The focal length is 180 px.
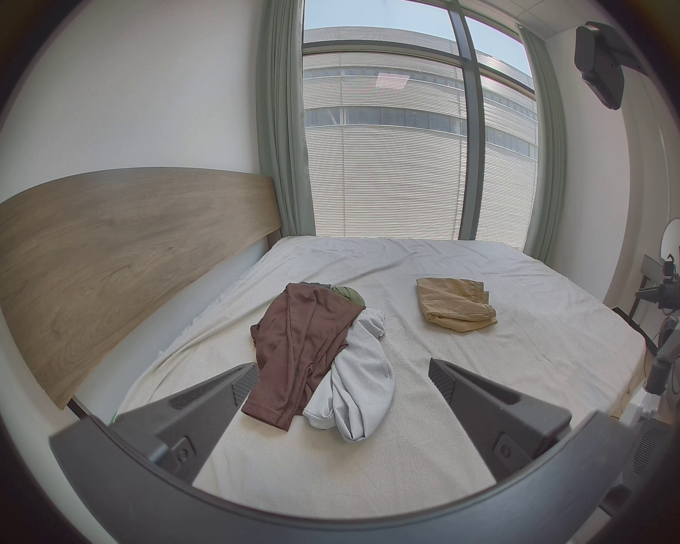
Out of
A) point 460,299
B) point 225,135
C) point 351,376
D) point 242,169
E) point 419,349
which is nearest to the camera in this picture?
point 351,376

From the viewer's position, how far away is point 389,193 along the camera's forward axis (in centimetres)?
139.0

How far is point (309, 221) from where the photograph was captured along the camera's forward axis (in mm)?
1381

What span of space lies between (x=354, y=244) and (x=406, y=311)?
73.3cm

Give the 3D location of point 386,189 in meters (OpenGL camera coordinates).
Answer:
(0.376, 0.673, -1.378)

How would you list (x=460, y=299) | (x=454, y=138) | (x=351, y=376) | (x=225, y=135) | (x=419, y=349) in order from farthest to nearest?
(x=454, y=138)
(x=225, y=135)
(x=460, y=299)
(x=419, y=349)
(x=351, y=376)

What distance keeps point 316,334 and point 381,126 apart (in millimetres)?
1545

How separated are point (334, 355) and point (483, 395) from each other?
349 mm

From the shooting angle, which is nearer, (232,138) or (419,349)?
(419,349)

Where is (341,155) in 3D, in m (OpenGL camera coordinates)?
(0.011, 0.920, -1.295)

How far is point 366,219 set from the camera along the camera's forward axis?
4.828 ft

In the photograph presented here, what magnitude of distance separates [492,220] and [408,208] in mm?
821

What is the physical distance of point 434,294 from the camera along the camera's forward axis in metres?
0.554

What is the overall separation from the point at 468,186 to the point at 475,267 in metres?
0.916

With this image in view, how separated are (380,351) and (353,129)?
1532mm

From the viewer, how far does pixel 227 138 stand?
0.746 metres

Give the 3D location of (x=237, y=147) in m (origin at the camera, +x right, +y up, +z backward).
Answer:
(-0.595, 0.727, -0.852)

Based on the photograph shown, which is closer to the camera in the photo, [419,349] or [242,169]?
[419,349]

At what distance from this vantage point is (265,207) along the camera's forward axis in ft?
3.685

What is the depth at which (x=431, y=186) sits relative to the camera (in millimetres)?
1346

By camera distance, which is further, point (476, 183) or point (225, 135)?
point (476, 183)

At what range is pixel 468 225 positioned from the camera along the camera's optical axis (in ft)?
4.567

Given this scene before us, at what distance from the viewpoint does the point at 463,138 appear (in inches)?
45.45
